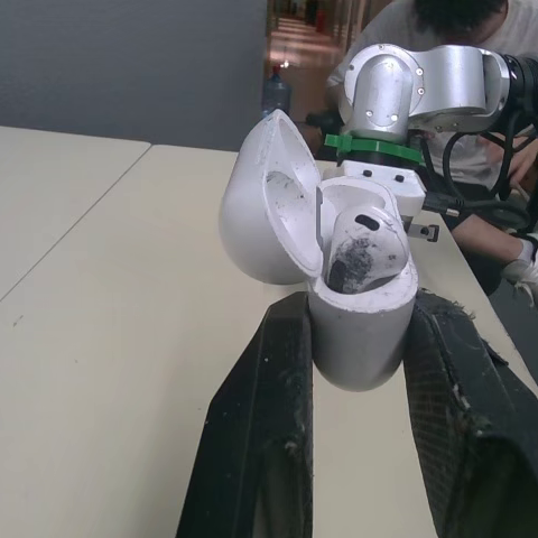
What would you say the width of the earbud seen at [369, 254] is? 1.4 cm
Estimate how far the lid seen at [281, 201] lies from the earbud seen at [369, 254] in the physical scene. 2.0 cm
